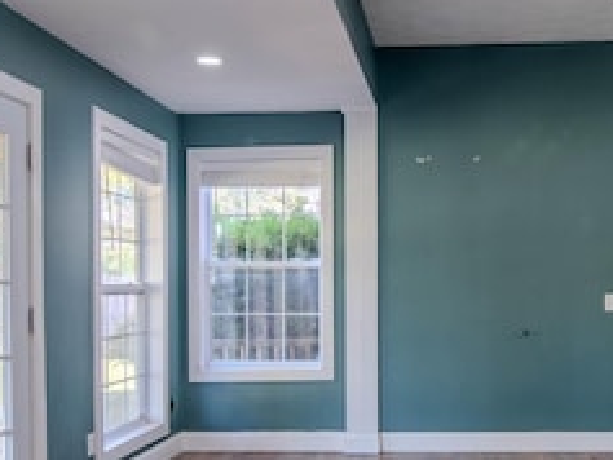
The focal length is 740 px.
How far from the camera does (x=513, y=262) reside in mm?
5123

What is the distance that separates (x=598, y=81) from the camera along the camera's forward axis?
5102 mm

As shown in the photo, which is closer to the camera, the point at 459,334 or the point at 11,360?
the point at 11,360

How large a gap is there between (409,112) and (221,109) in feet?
4.43

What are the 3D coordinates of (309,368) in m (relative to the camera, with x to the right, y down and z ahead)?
(0.05, 1.03, 5.40)

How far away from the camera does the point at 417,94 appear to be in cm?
533

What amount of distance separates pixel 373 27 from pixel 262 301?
6.91 ft

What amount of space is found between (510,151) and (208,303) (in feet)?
8.16

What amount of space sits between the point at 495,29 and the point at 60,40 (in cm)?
266

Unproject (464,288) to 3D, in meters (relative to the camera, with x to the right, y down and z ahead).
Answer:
(1.16, 0.42, 5.18)

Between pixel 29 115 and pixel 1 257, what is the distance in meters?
0.71

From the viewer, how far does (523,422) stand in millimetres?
5000

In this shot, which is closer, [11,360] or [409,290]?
[11,360]

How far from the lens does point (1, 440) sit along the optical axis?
11.6 ft

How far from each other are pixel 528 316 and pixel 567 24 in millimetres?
1997

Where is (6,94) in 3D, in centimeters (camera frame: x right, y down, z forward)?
(-131, -59, 363)

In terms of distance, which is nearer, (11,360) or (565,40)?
(11,360)

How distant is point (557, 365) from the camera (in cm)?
499

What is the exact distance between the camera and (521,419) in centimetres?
501

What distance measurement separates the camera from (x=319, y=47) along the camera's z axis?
3.99m

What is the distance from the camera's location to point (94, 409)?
430 centimetres
